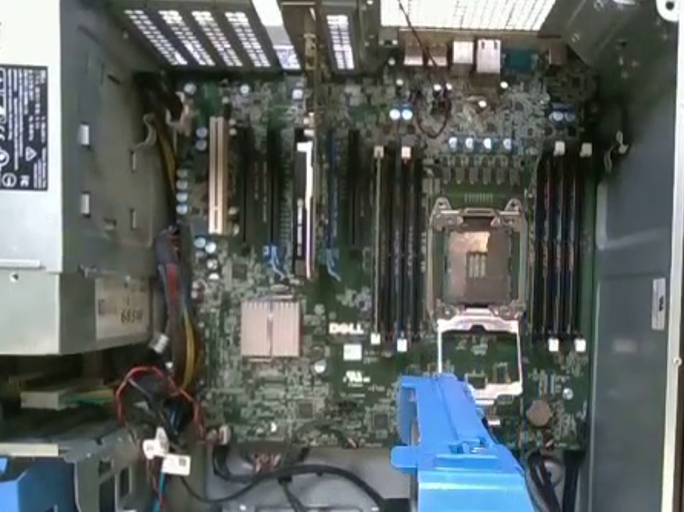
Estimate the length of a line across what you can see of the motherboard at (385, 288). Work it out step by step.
True size ~ 29.2 cm
Endpoints: (383, 69), (387, 443)
Size in pixels = sqrt((387 - 383)**2 + (443 - 69)**2) = 374 px
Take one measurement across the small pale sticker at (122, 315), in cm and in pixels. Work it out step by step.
True size ~ 3.8 cm
Endpoints: (122, 279), (122, 336)
Size in pixels = 336 - 279 = 57 px
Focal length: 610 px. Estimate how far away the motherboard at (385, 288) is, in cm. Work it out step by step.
Depth = focal length * true size / size in pixels = 610 * 29.2 / 374 = 47.6 cm
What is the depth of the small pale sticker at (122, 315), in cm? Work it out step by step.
Depth = focal length * true size / size in pixels = 610 * 3.8 / 57 = 40.7 cm
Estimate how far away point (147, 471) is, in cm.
42.6
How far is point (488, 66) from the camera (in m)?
0.440
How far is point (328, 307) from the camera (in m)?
0.477
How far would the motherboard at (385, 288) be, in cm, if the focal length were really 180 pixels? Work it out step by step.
Depth = focal length * true size / size in pixels = 180 * 29.2 / 374 = 14.1 cm
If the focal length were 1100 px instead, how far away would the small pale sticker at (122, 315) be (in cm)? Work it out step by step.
Depth = focal length * true size / size in pixels = 1100 * 3.8 / 57 = 73.3 cm
